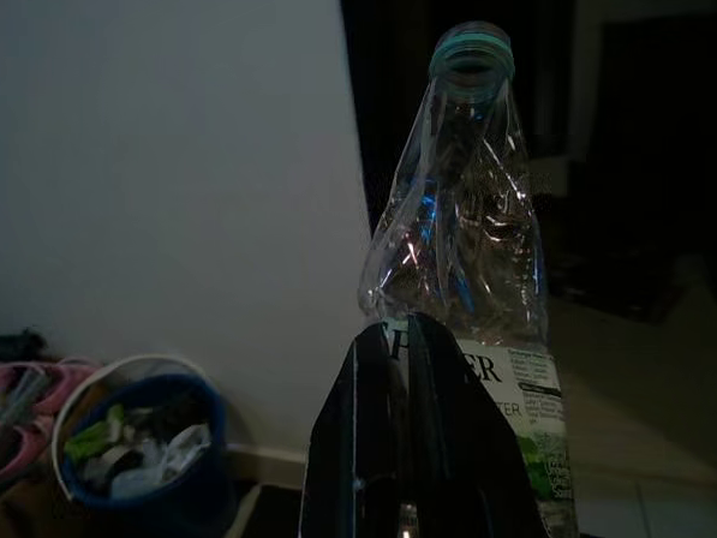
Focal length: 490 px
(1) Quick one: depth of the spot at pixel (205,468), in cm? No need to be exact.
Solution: 89
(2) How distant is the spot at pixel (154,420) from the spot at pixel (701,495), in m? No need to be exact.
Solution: 1.05
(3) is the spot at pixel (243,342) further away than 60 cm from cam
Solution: Yes.
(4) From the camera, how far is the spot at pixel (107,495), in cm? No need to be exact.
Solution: 89
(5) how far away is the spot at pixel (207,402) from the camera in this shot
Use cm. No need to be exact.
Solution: 97
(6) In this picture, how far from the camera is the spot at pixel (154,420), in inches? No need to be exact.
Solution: 38
